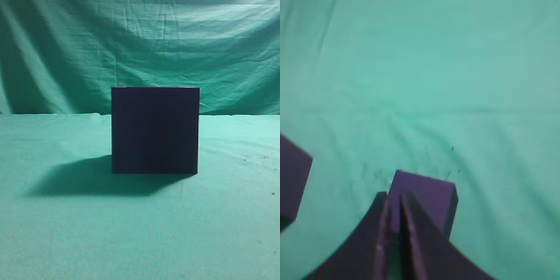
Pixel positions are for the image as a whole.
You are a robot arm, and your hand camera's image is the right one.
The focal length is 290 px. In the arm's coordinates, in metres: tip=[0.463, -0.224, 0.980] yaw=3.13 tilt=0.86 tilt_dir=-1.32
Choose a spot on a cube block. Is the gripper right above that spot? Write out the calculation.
Cube block: pixel (425, 192)
Spot straight below the gripper: (434, 217)
Gap right in the image ≈ -0.007 m
Gap up in the image ≈ 0.021 m
Image right, in the arm's axes = (cos(yaw), sin(yaw)) = (cos(3.13), sin(3.13)) = (-1.000, 0.012)
Image up, in the arm's axes = (-sin(yaw), cos(yaw)) = (-0.012, -1.000)
Move = gap right × image right + gap up × image up = -0.007 × (-1.000, 0.012) + 0.021 × (-0.012, -1.000) = (0.007, -0.021) m
New position = tip + move = (0.463, -0.224) + (0.007, -0.021) = (0.470, -0.245) m
Length of the move = √(0.007² + (-0.021)²) = 0.022 m
Lined up (within 0.02 m)? 0.022 ≥ 0.02, so no
